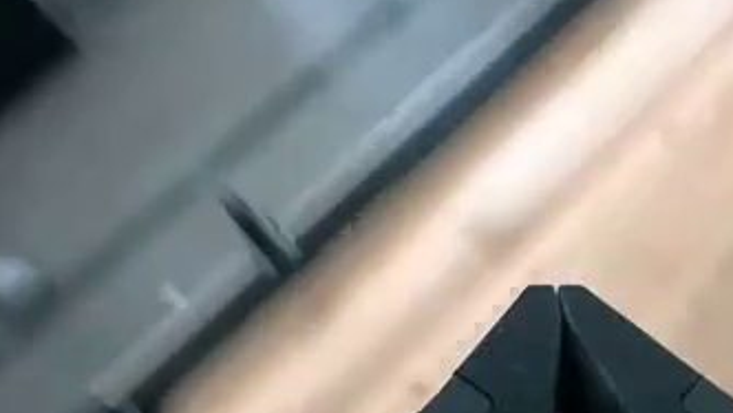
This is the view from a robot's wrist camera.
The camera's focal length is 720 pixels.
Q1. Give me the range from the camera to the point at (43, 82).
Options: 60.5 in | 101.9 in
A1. 101.9 in

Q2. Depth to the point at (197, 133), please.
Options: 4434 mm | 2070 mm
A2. 2070 mm

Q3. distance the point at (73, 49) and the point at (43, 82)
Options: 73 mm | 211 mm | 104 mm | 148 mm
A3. 148 mm

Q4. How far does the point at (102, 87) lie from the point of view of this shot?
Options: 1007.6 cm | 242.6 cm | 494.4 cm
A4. 242.6 cm

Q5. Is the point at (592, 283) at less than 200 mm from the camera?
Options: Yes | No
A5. No

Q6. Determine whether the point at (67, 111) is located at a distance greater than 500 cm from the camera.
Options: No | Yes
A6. No

